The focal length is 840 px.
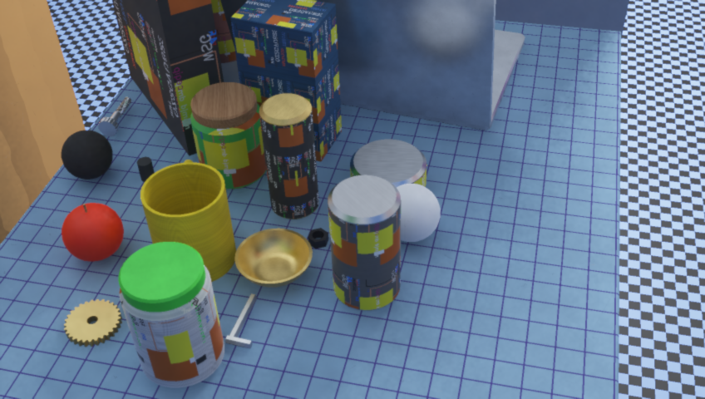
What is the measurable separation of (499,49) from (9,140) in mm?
788

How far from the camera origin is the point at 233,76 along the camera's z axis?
110.2 centimetres

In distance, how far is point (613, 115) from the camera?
1.042 metres

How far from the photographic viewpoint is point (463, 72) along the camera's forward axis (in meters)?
0.958

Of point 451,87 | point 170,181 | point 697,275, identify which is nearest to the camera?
point 170,181

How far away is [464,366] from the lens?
2.508ft

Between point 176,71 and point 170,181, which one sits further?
point 176,71

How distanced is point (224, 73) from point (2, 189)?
19.58 inches

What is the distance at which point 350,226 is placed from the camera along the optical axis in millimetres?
742

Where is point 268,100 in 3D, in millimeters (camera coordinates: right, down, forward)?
(-85, -101, 855)

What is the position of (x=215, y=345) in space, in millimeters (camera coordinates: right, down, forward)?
(-121, 129, 749)

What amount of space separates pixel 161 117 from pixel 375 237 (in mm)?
430

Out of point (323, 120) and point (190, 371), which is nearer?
point (190, 371)

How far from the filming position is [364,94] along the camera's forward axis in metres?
1.046

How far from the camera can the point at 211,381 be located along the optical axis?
76.0 cm

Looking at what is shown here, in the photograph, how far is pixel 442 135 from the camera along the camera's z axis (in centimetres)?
102.2

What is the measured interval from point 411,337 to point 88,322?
31.1 centimetres
